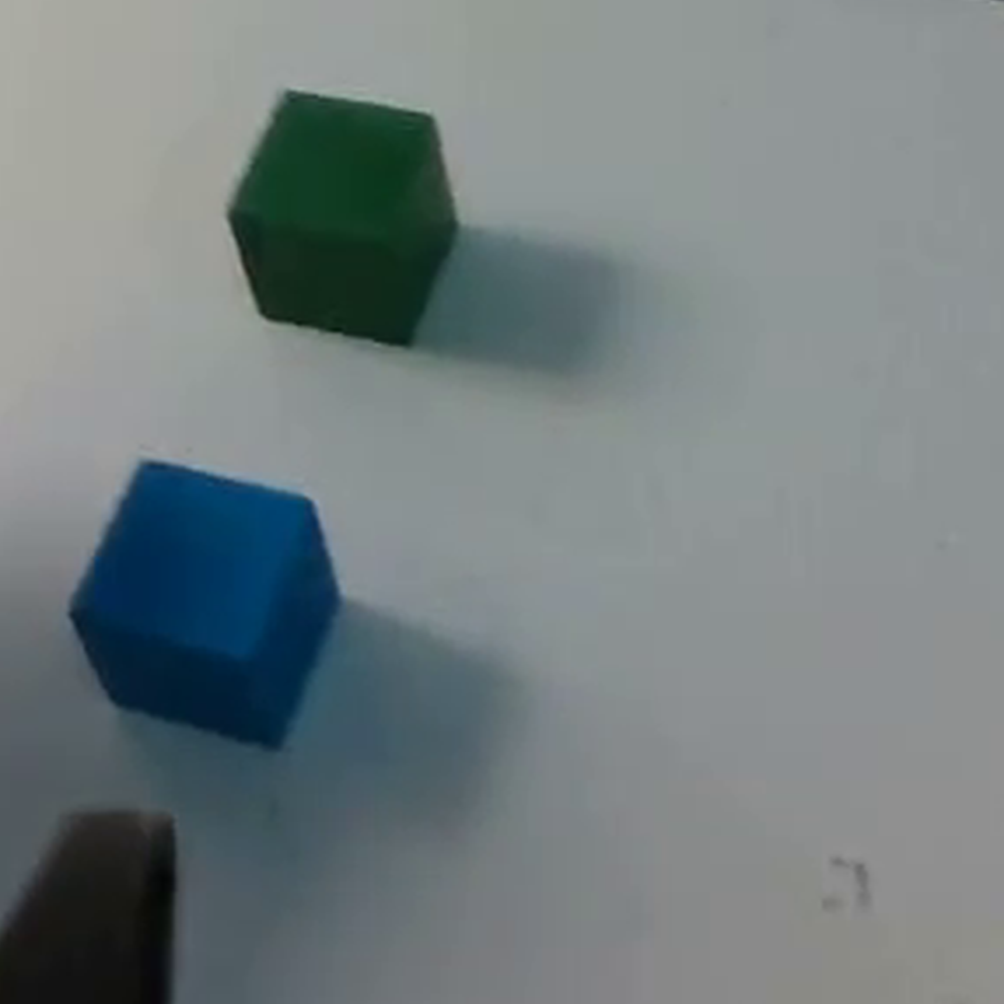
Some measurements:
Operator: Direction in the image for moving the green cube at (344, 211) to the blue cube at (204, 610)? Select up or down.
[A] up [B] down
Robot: [B]
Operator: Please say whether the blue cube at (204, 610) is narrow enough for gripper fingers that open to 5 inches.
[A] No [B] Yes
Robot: [B]
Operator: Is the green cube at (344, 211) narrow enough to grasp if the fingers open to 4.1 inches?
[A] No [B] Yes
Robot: [B]
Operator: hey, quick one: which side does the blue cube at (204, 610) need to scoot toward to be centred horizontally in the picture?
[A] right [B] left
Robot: [A]
